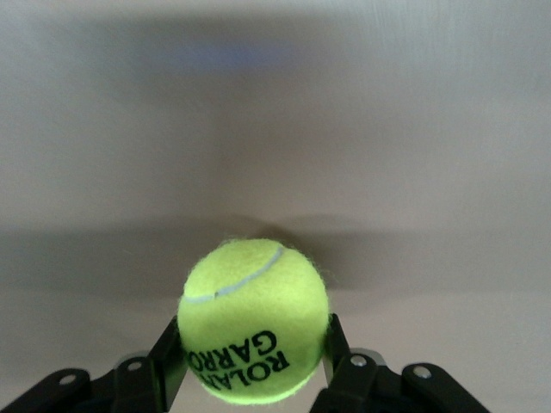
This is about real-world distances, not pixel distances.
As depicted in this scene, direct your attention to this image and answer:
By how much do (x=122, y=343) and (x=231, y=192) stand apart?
13.6 cm

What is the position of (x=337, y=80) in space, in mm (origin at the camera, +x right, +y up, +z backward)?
(25, 53, -137)

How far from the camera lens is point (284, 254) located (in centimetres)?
13.9

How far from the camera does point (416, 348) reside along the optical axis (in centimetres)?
20.8

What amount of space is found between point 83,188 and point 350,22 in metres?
0.144

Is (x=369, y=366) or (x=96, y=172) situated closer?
(x=369, y=366)

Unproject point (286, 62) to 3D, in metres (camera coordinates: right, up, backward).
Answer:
(0.003, 0.059, -0.134)

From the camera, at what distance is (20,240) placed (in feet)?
0.590

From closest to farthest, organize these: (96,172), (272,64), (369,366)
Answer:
(369,366)
(272,64)
(96,172)

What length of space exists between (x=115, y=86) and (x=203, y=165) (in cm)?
4.9

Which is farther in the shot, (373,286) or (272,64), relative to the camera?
(373,286)

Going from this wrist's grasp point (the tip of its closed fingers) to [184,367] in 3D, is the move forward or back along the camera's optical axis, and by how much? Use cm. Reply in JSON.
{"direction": "back", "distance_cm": 2.2}

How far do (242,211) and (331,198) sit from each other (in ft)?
0.147

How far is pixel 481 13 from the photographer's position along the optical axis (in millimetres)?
124

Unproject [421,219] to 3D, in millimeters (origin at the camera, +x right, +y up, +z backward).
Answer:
(72, -6, -166)

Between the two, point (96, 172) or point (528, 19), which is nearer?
point (528, 19)

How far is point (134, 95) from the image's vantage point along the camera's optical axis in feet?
0.467

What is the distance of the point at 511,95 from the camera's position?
137 millimetres

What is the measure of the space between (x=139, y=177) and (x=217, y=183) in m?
0.038

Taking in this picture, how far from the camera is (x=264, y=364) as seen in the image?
4.68 inches

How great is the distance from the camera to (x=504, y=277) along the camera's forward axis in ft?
0.592

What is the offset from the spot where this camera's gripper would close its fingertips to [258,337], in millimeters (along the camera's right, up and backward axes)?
(4, 14, 46)

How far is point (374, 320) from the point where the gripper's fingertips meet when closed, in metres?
0.077

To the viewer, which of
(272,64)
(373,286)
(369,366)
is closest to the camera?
(369,366)

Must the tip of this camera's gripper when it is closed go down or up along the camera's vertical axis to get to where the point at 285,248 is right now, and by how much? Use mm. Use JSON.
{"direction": "up", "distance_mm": 42}

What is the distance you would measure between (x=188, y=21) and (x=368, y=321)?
181mm

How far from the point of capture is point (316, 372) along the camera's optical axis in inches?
8.73
